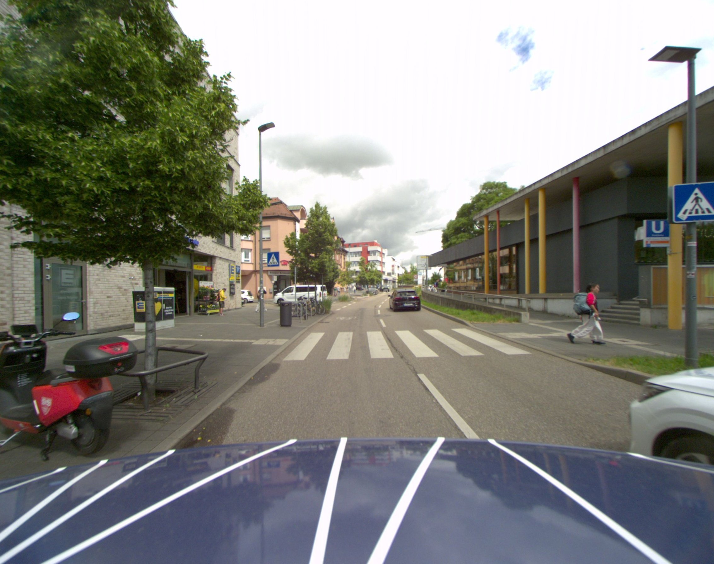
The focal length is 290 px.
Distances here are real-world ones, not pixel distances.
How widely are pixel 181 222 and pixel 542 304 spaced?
15.9m

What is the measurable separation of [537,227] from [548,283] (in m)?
3.20

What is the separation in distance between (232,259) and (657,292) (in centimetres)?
2139

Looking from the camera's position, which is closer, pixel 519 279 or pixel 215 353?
pixel 215 353

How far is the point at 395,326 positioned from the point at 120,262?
35.3 ft

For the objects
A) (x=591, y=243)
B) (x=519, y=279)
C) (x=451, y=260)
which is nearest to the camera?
(x=591, y=243)

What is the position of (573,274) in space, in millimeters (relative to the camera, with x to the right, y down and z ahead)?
(10442, -310, 14452)

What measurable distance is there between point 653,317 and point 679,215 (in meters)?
6.77

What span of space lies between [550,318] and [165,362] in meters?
15.0

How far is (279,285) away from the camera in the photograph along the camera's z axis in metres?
35.5

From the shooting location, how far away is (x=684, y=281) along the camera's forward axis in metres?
9.62

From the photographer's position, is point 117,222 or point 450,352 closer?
point 117,222

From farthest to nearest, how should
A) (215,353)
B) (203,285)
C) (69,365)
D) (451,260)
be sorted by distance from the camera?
(451,260)
(203,285)
(215,353)
(69,365)

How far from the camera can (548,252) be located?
16130 millimetres

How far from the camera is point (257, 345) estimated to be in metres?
8.34

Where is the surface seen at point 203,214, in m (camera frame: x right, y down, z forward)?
(-2.01, -0.86, 3.67)

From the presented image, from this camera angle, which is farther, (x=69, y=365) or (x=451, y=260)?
(x=451, y=260)

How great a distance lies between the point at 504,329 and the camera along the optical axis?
35.4 ft

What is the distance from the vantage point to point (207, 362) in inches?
252

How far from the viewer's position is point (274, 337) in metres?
9.72

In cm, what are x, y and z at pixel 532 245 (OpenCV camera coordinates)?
(1024, -208, 1752)

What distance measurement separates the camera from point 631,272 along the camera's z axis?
1204 centimetres

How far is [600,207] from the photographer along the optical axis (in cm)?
1283
